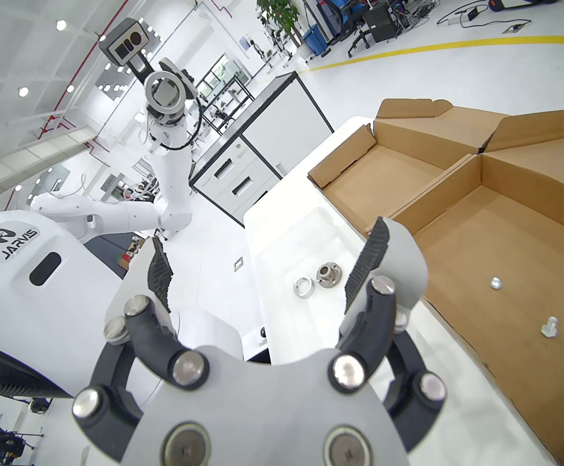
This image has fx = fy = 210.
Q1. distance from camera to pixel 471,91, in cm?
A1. 128.8 centimetres.

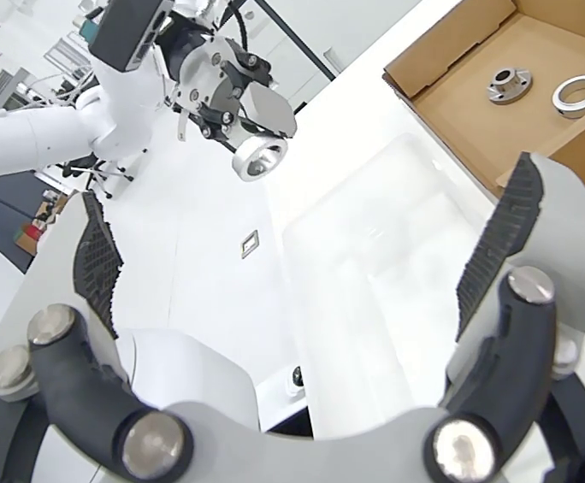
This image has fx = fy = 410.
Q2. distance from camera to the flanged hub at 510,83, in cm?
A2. 46.8 centimetres.

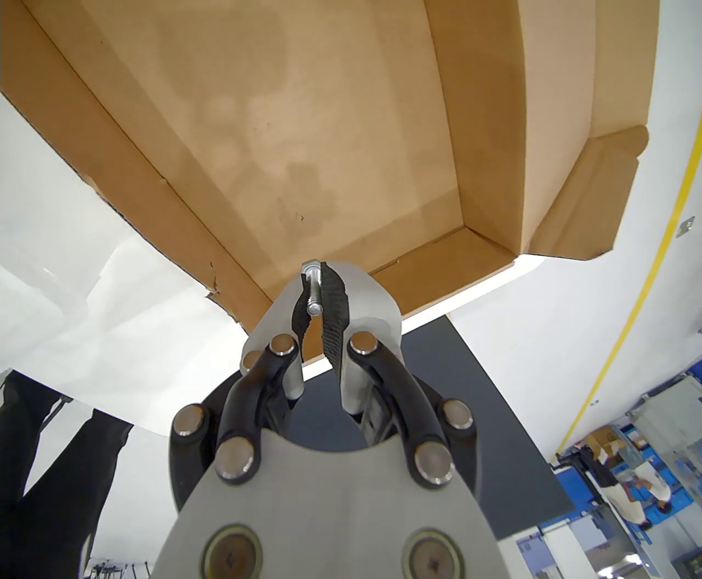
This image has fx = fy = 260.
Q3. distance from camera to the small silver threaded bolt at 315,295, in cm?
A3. 12.5 centimetres.

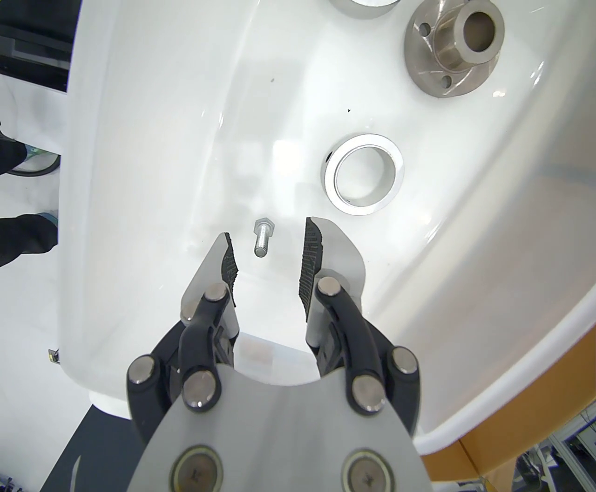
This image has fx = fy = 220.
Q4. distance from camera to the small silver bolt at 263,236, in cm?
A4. 15.0 centimetres.

